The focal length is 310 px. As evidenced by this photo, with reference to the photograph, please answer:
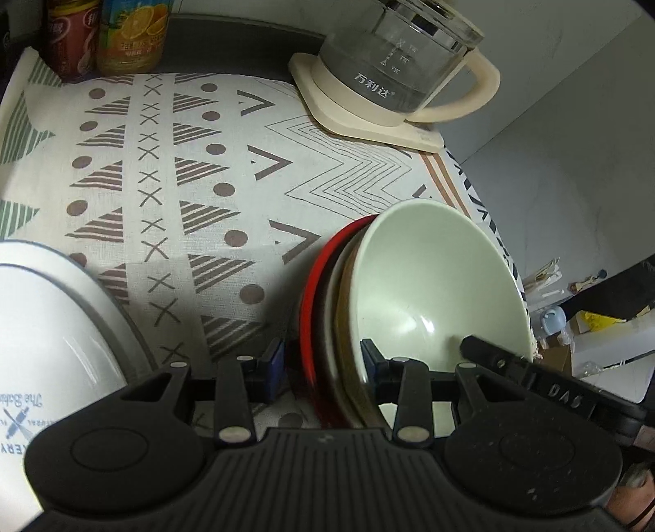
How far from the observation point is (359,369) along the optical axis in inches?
4.32

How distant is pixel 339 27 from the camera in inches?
10.34

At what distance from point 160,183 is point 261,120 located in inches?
5.08

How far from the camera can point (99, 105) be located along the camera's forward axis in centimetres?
19.8

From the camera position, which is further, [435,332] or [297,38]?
[297,38]

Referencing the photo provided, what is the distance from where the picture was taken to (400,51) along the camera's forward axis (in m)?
0.239

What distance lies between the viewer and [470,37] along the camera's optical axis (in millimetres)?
222

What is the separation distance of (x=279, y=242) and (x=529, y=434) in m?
0.212

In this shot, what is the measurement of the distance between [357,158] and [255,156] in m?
0.120

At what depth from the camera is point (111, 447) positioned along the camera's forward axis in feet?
0.152

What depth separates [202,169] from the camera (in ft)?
0.753

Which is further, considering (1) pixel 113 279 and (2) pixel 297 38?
(2) pixel 297 38

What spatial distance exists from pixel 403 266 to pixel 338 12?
397 mm

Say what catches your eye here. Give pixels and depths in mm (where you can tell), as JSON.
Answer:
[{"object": "red dish", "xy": [315, 311], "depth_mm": 134}, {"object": "white plate", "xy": [49, 327]}, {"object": "patterned tablecloth", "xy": [197, 172], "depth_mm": 226}, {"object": "pale green bowl", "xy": [438, 282], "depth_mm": 202}, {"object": "glass kettle", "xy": [393, 70]}]

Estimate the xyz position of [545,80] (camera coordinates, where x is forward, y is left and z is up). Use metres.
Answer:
(0.572, -0.637, 0.558)

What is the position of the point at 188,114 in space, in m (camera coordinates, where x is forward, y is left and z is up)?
(0.243, 0.130, 0.151)

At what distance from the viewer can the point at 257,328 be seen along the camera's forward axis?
7.95 inches

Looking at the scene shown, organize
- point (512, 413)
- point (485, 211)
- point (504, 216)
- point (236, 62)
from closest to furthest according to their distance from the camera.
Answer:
point (512, 413) → point (236, 62) → point (485, 211) → point (504, 216)
